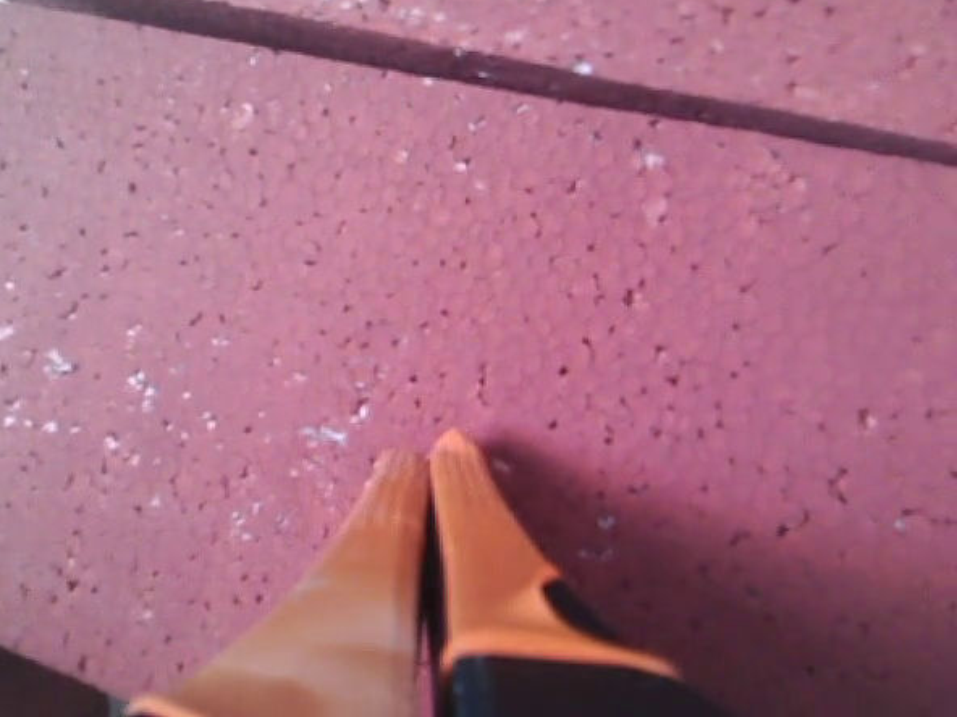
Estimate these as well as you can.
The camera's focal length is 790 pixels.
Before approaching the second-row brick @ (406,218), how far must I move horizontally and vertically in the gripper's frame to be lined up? Left: 0.4 cm / up: 3.8 cm.
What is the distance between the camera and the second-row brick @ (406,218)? 13.2 cm.
